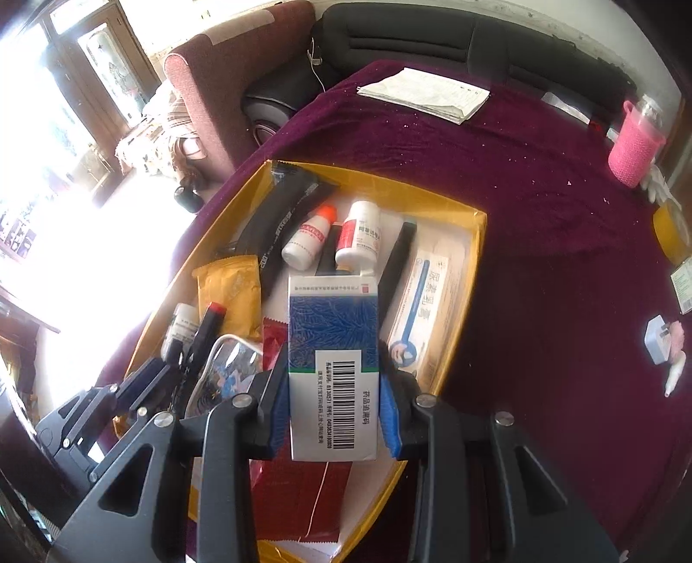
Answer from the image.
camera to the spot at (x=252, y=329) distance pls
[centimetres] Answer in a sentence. It's 19.5 centimeters away.
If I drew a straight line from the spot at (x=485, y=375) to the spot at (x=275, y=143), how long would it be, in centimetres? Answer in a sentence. I'd say 36.2 centimeters.
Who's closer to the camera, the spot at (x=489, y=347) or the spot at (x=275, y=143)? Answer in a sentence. That's the spot at (x=489, y=347).
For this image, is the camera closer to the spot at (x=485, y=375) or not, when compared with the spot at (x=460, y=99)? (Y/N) Y
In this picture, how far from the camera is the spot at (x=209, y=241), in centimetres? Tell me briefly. 22.6 centimeters or so.
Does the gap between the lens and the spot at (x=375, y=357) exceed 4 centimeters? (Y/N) Y
